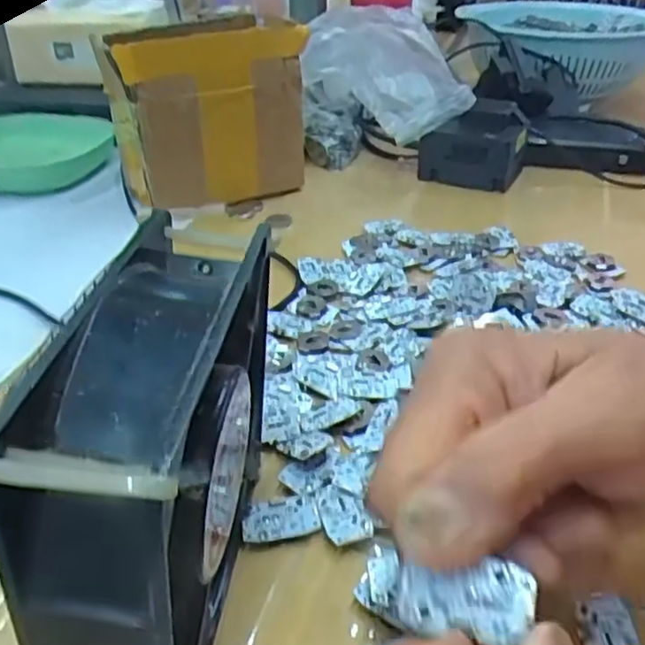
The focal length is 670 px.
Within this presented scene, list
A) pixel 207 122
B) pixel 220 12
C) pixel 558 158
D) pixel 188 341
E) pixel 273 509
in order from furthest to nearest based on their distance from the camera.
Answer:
1. pixel 220 12
2. pixel 558 158
3. pixel 207 122
4. pixel 273 509
5. pixel 188 341

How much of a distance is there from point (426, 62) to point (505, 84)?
11.1 centimetres

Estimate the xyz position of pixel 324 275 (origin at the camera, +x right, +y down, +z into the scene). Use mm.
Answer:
(1, -29, 414)

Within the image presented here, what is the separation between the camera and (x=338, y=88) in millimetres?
604

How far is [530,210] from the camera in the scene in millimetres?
563

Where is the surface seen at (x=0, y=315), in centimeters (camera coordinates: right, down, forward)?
(-18.8, -0.4, 39.0)

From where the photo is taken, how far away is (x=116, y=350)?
162mm

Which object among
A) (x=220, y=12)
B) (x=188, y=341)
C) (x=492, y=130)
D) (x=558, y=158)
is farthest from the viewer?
(x=220, y=12)

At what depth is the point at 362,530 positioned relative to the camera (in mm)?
252

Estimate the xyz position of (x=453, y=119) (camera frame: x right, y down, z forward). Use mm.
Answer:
(106, -164, 539)

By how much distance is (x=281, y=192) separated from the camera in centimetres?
53.2

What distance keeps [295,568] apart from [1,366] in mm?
202

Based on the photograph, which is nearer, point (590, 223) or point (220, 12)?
point (590, 223)

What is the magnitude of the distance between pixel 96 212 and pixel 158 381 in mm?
410

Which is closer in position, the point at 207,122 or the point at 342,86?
the point at 207,122

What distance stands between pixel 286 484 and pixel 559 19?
0.694 metres

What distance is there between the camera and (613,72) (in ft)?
2.252

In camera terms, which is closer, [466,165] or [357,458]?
[357,458]

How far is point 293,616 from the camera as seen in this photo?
0.757 ft

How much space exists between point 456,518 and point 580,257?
32.7 centimetres

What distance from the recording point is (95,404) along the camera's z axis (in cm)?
15.4

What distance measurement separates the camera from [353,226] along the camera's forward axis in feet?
1.763

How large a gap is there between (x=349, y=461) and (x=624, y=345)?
13.5 centimetres
